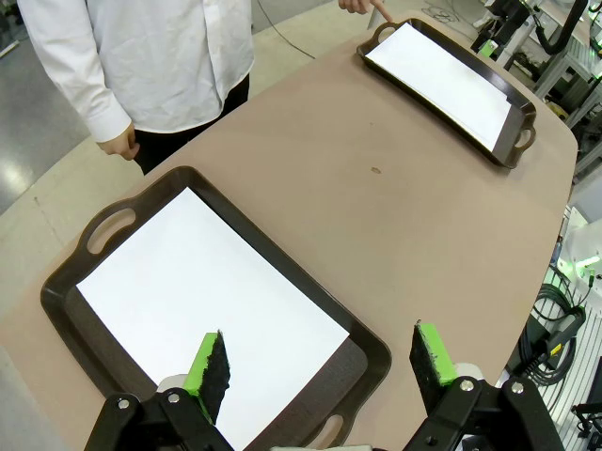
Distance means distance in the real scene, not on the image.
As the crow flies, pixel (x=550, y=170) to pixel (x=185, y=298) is 767 mm.
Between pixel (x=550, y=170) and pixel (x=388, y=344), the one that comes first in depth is pixel (x=388, y=344).
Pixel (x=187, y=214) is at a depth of 443 mm.
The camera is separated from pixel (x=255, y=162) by 499 mm.
